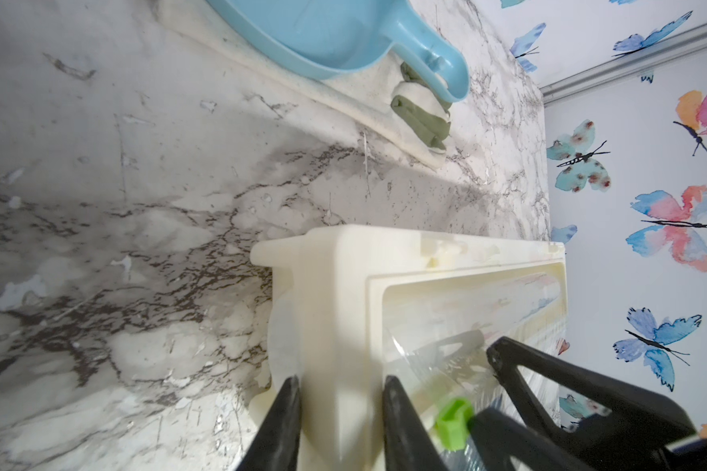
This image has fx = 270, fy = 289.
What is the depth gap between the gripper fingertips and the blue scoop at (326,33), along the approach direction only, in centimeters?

13.6 cm

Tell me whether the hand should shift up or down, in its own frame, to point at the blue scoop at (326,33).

up

